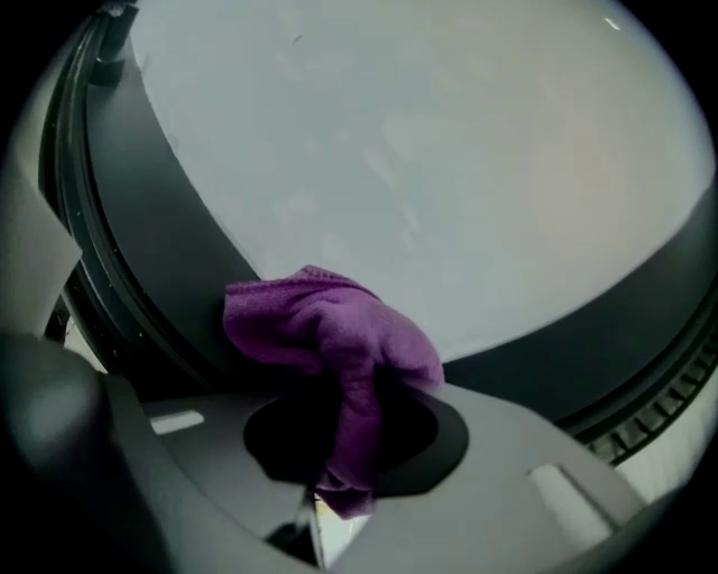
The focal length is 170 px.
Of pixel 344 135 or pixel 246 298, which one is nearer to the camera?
pixel 246 298

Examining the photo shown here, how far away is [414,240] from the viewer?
0.597 ft

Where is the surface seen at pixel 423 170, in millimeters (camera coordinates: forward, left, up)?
(162, -71, 127)

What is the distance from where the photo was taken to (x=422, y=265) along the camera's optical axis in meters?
0.190

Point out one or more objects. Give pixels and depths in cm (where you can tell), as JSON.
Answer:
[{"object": "glass", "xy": [449, 135]}, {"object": "cloth", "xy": [331, 331], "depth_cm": 7.6}]

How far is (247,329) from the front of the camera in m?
0.076

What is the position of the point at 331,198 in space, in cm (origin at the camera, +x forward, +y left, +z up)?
(16.2, 2.9, 8.7)

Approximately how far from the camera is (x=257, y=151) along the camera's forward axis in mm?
137

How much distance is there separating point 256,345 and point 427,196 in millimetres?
207

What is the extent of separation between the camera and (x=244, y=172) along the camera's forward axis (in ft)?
0.462

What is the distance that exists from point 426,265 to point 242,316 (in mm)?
184

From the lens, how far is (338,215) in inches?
6.58

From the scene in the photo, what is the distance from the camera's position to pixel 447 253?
188mm

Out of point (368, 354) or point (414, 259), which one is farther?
point (414, 259)

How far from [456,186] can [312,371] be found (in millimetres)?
230

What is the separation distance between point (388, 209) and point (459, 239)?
9.5cm

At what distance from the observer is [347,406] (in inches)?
3.15
